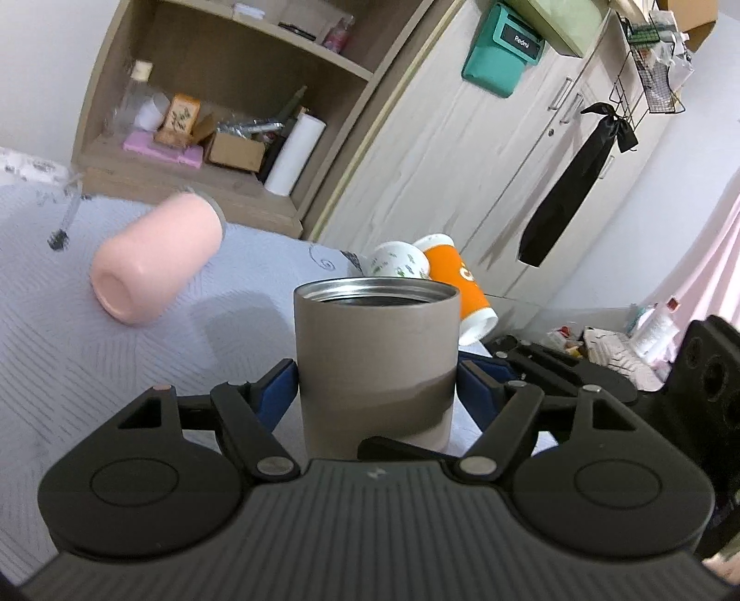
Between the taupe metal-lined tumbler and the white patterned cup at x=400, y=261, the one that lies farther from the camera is the white patterned cup.
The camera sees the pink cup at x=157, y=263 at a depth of 17.7 cm.
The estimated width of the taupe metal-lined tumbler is 6.1 cm.
